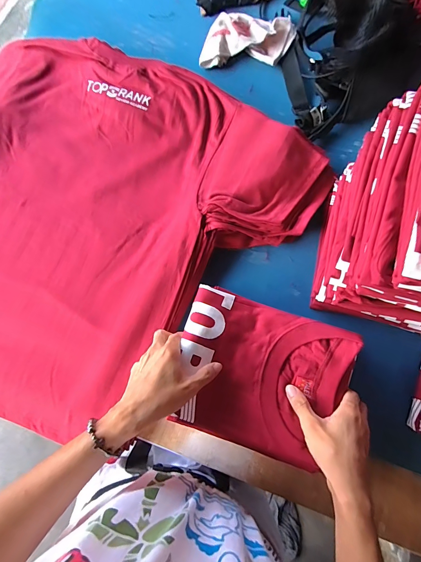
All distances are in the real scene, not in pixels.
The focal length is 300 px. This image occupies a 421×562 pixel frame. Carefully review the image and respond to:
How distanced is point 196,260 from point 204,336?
0.14m

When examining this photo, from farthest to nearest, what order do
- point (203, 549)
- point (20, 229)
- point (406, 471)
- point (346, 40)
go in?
point (346, 40)
point (20, 229)
point (406, 471)
point (203, 549)

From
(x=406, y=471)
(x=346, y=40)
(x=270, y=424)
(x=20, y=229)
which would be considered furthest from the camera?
(x=346, y=40)

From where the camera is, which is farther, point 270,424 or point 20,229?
point 20,229

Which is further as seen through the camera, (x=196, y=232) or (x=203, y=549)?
(x=196, y=232)

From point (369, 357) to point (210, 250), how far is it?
1.036 feet

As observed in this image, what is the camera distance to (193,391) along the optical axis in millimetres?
374

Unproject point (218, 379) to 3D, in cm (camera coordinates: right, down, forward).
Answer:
(1.1, 13.5, 41.8)

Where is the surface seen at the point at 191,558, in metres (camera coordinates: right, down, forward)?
(-0.017, 0.246, 0.271)

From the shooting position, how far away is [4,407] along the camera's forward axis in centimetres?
46.9

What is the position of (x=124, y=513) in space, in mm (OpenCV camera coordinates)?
(-80, 217, 285)

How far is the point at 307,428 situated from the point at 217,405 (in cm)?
11.6

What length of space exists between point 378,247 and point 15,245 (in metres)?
0.55

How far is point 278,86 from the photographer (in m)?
0.63

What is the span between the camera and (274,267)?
1.740 feet

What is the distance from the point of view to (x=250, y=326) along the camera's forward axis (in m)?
0.44

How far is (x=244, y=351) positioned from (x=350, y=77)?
22.02 inches

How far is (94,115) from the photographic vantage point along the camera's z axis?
0.58 metres

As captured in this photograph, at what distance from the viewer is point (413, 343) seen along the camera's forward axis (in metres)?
0.49

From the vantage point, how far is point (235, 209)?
50.7cm

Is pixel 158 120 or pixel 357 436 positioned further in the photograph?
pixel 158 120

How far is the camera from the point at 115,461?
1.517 feet

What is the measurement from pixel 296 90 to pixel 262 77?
0.08m
